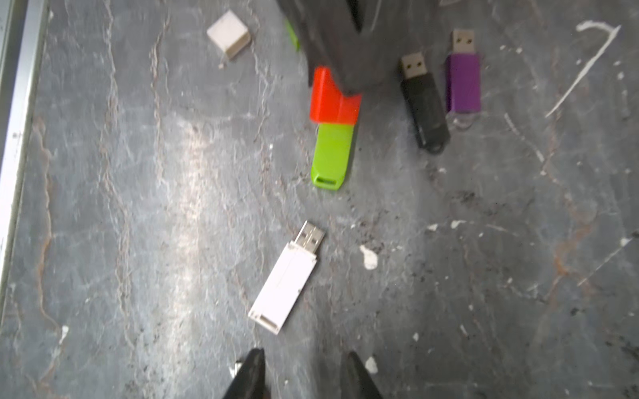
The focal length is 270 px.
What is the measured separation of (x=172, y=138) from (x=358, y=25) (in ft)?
0.375

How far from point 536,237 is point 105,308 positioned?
238mm

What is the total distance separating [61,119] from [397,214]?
0.634 ft

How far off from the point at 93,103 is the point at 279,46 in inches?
4.28

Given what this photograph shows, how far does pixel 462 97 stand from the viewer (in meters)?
0.154

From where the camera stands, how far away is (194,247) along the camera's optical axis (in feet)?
0.465

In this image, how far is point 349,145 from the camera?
0.144m

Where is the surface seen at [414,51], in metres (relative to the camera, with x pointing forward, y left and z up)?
(0.164, -0.055, 0.081)

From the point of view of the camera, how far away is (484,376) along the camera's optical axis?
0.481 ft

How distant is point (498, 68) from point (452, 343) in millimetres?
149

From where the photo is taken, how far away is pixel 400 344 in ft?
0.475

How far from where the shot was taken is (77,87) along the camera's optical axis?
0.147 meters

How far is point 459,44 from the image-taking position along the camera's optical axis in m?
0.160

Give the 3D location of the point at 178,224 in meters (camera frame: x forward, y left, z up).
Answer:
(0.142, 0.077, -0.013)

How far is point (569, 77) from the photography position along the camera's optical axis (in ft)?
0.554

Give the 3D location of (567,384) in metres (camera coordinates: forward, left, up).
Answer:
(0.150, -0.134, -0.094)

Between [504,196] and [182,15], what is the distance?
0.208 metres

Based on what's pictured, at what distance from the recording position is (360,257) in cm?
14.8
